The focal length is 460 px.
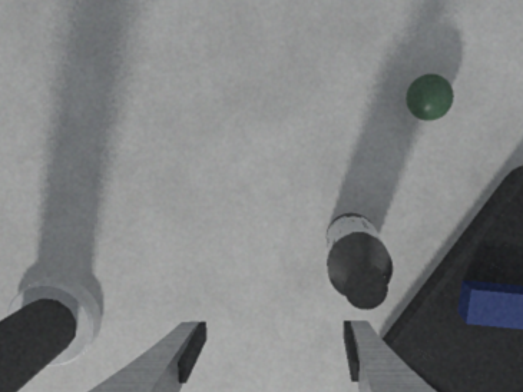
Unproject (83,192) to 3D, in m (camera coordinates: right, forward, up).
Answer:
(-0.177, 0.491, 0.003)

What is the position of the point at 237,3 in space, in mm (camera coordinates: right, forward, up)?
(-22, 446, 182)

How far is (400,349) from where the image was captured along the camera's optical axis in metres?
0.470

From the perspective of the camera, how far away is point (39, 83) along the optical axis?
0.481 meters

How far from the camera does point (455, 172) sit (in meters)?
0.441

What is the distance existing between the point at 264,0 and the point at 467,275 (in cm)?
33.5

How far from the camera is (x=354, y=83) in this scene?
1.450 feet

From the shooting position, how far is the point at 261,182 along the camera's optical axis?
18.38 inches

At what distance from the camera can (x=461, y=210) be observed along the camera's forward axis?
445mm

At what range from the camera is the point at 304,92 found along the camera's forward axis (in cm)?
44.9

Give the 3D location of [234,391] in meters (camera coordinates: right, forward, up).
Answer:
(-0.028, 0.502, -0.210)

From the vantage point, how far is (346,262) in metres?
0.336

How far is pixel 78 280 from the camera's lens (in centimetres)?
50.6
